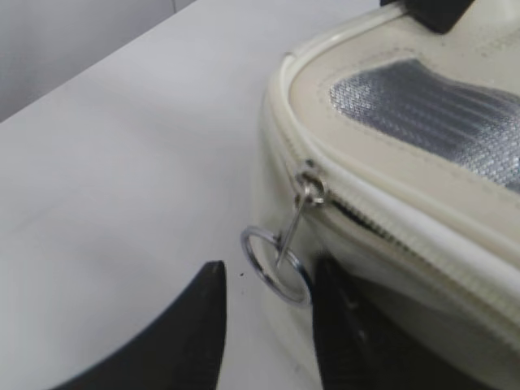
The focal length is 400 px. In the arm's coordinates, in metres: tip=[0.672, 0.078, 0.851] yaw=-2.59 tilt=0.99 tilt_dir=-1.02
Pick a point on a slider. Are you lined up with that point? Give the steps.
Slider: at (309, 191)
Spot straight below the gripper: (262, 368)
Error right in the picture ≈ 0.009 m
Error up in the picture ≈ 0.018 m
Picture right, in the arm's axes = (cos(yaw), sin(yaw)) = (cos(-2.59), sin(-2.59)) = (-0.852, -0.524)
Picture up, in the arm's axes = (-sin(yaw), cos(yaw)) = (0.524, -0.852)
Move = error right × picture right + error up × picture up = 0.009 × (-0.852, -0.524) + 0.018 × (0.524, -0.852) = (0.002, -0.020) m
New position = tip + move = (0.672, 0.078) + (0.002, -0.020) = (0.674, 0.058) m
Length of the move = √(0.002² + (-0.020)²) = 0.02010 m
Lined up (within 0.02 m)? 0.02010 ≥ 0.02, so no
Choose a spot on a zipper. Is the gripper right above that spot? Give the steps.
Zipper: at (390, 223)
Spot straight below the gripper: (262, 368)
Error right in the picture ≈ 0.025 m
Error up in the picture ≈ 0.004 m
Picture right, in the arm's axes = (cos(yaw), sin(yaw)) = (cos(-2.59), sin(-2.59)) = (-0.852, -0.524)
Picture up, in the arm's axes = (-sin(yaw), cos(yaw)) = (0.524, -0.852)
Move = error right × picture right + error up × picture up = 0.025 × (-0.852, -0.524) + 0.004 × (0.524, -0.852) = (-0.019, -0.017) m
New position = tip + move = (0.672, 0.078) + (-0.019, -0.017) = (0.653, 0.061) m
Length of the move = √((-0.019)² + (-0.017)²) = 0.025 m
Lined up (within 0.02 m)? 0.025 ≥ 0.02, so no
